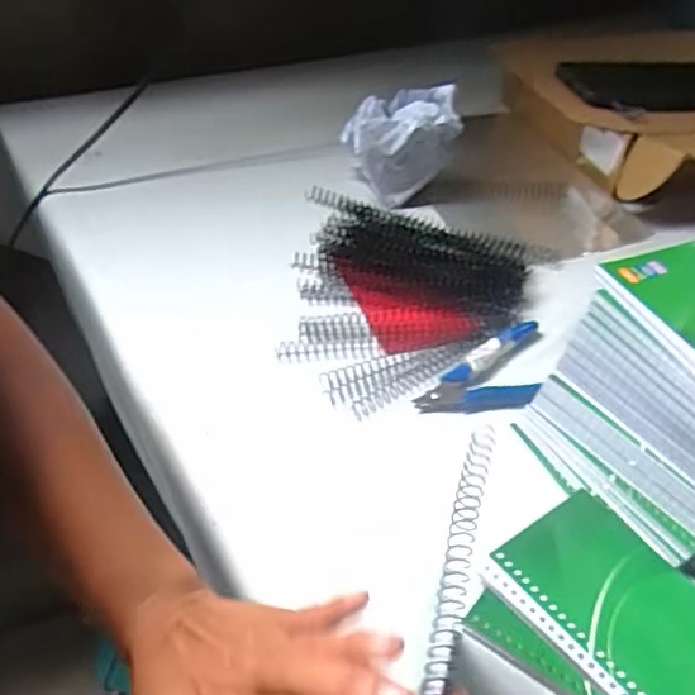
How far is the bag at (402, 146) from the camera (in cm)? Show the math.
Endpoints: (400, 90), (400, 209)
Real size ~ 10.6 cm
Size in pixels = 209 - 90 = 119 px
Focal length ~ 720 px
Distance = focal length * real size / size in pixels = 720 * 10.6 / 119 = 64.1 cm
